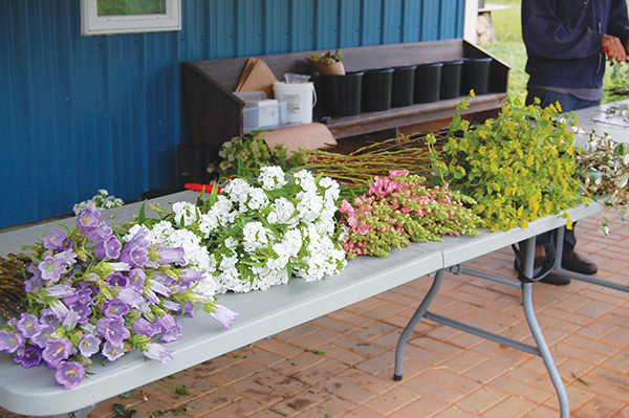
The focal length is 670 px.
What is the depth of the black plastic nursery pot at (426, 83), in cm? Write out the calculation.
Edges: (429, 63), (426, 103)
Actual span ≈ 36.4 cm
Apparent span = √((429 − 426)² + (103 − 63)²) = 40 px
Depth = focal length × actual span ÷ apparent span = 670 × 36.4 ÷ 40 = 609.7 cm
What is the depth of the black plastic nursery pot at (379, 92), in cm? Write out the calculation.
Edges: (378, 68), (375, 111)
Actual span ≈ 35.6 cm
Apparent span = √((378 − 375)² + (111 − 68)²) = 43 px
Depth = focal length × actual span ÷ apparent span = 670 × 35.6 ÷ 43 = 554.7 cm
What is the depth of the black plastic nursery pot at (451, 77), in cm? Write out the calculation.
Edges: (452, 60), (449, 99)
Actual span ≈ 36.5 cm
Apparent span = √((452 − 449)² + (99 − 60)²) = 39 px
Depth = focal length × actual span ÷ apparent span = 670 × 36.5 ÷ 39 = 627.1 cm
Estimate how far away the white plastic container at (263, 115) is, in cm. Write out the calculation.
Edges: (242, 115), (278, 115)
Actual span ≈ 25.3 cm
Apparent span = 278 − 242 = 36 px
Depth = focal length × actual span ÷ apparent span = 670 × 25.3 ÷ 36 = 470.9 cm
